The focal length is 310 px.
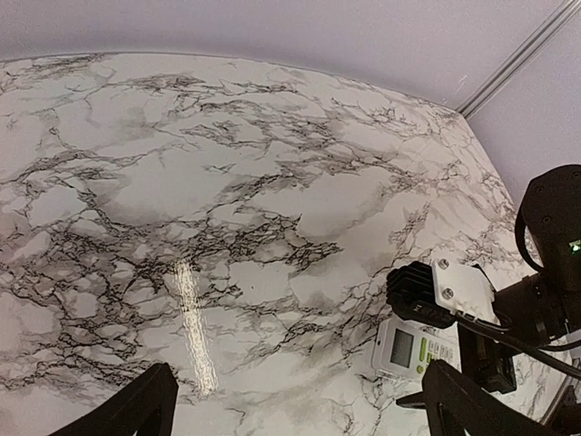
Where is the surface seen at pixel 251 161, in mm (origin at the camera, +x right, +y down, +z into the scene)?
(-49, -70, 334)

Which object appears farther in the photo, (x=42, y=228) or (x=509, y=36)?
(x=509, y=36)

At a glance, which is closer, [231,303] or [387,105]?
[231,303]

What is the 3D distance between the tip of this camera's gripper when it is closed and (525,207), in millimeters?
164

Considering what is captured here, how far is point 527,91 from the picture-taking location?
573 millimetres

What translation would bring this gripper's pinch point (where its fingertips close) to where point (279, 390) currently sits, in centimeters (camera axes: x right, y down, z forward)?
(-1.5, 8.6, 13.9)

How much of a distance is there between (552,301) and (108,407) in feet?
0.830

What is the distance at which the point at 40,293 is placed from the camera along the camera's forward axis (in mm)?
184

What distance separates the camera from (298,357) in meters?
0.253

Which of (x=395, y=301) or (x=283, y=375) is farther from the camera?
(x=283, y=375)

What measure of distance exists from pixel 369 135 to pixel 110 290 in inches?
15.89

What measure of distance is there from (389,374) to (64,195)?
1.175 ft

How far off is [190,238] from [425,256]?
0.291 meters

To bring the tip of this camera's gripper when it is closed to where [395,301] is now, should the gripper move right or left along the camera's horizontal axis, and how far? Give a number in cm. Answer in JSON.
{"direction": "right", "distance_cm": 6.1}

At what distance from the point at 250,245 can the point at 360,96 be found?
36.6 cm

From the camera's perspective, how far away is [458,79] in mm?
620

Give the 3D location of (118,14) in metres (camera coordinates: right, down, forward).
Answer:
(-0.244, -0.287, 0.304)

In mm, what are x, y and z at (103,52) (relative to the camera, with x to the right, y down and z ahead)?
(-278, -249, 335)

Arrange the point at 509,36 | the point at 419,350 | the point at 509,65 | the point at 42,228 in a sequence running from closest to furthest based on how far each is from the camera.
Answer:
the point at 42,228
the point at 419,350
the point at 509,36
the point at 509,65

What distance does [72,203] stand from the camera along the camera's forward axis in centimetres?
22.8

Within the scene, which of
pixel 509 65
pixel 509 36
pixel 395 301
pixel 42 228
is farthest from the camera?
pixel 509 65

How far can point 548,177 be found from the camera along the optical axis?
0.148 meters

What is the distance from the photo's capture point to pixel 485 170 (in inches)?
23.86

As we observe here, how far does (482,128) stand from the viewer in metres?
0.710

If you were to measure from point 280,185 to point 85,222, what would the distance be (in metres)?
0.204

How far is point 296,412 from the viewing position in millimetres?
227

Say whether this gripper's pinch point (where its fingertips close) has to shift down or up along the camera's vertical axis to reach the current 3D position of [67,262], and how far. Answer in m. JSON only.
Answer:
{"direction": "up", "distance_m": 0.021}
